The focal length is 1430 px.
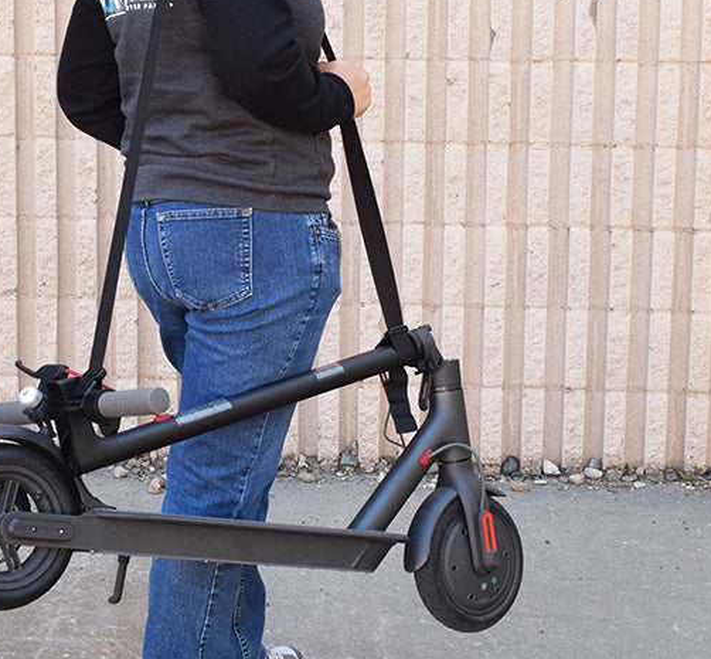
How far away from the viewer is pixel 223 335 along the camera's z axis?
260cm

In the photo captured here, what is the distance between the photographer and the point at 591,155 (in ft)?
14.7

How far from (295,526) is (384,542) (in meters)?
0.21

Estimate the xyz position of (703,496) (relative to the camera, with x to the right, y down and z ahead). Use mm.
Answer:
(1065, 508, 4568)

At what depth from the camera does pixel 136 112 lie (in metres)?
2.46

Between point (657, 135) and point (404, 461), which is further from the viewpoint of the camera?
point (657, 135)

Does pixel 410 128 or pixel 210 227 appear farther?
pixel 410 128

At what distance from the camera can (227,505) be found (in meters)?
2.68

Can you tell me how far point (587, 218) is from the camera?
4516 mm

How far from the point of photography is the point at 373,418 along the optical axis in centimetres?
461

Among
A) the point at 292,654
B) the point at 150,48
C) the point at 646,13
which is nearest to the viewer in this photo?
the point at 150,48

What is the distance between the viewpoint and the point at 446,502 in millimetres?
2745

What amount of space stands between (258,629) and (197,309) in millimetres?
848

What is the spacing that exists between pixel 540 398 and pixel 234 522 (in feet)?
7.29

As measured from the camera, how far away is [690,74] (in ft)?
14.5

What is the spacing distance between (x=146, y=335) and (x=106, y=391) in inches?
80.7

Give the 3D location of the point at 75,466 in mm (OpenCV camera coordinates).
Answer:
(-491, 241, 2505)

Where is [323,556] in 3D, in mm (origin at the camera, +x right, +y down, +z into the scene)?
(-61, 414, 2673)

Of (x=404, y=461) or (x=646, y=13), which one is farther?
(x=646, y=13)

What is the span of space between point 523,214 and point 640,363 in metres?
0.60

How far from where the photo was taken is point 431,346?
9.16 ft

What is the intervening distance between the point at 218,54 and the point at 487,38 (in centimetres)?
214

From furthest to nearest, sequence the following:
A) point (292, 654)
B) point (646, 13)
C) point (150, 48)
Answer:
point (646, 13)
point (292, 654)
point (150, 48)
